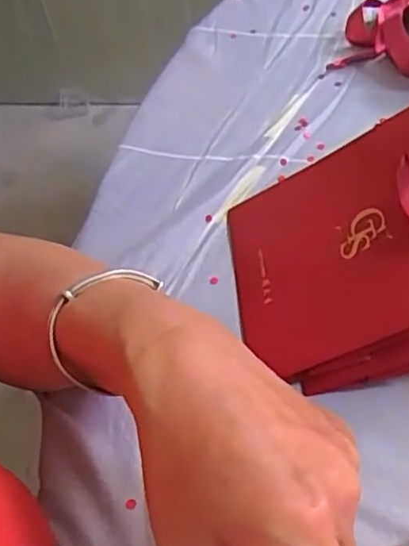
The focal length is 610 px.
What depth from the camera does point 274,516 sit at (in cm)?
18.5

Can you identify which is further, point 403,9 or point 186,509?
point 403,9

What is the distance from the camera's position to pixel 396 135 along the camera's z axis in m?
0.37

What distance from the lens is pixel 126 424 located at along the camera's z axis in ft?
1.12

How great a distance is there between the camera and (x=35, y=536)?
0.894 feet

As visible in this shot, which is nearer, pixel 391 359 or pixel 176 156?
pixel 391 359

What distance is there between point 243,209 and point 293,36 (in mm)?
216

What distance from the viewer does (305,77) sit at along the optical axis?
510 millimetres

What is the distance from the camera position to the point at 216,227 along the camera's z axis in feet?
1.39

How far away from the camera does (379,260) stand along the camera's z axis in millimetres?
334

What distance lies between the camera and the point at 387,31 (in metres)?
0.51

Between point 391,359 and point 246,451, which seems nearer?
point 246,451

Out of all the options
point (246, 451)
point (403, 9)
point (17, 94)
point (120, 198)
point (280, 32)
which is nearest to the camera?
point (246, 451)

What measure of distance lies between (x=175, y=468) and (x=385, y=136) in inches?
10.00

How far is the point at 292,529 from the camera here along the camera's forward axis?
183 millimetres

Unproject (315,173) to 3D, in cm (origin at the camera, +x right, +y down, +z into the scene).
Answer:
(7.2, -6.5, 39.8)

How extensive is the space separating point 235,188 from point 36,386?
195 millimetres

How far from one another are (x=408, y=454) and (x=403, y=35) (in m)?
0.35

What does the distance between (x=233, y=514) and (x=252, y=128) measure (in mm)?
349

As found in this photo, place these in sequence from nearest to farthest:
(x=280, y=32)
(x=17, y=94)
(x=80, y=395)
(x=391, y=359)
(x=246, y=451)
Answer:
1. (x=246, y=451)
2. (x=391, y=359)
3. (x=80, y=395)
4. (x=280, y=32)
5. (x=17, y=94)

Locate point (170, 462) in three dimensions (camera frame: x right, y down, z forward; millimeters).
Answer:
(-12, 65, 209)

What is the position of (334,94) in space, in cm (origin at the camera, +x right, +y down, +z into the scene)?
(10.5, -14.4, 49.3)
